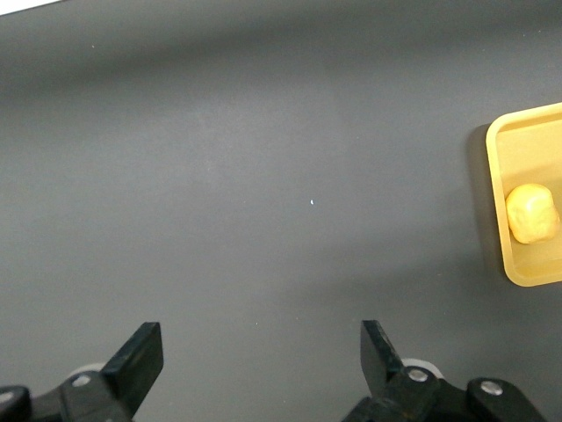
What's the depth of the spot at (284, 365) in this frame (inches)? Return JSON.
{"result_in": 22.4}
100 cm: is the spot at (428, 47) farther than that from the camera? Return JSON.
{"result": false}
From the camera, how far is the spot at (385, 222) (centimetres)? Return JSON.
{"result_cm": 54.1}
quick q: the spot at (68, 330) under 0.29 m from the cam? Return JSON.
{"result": false}
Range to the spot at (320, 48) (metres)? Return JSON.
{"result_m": 0.518}
